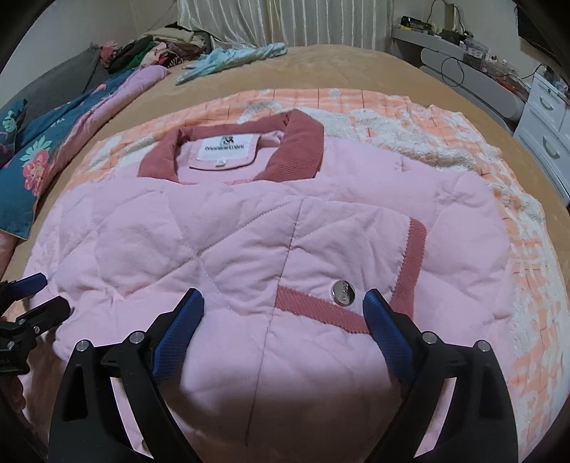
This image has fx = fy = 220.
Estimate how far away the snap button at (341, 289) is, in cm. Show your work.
True size: about 1.3 cm
Endpoints: (338, 280), (347, 306)
Size in the image = sqrt((347 - 338)^2 + (306 - 280)^2) = 28 px
Distance from the camera = focal length * true size / size in the image = 220 * 1.3 / 28 = 10.2 cm
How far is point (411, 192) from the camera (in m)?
0.13
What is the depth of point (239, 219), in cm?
11.6
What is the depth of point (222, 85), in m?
0.50
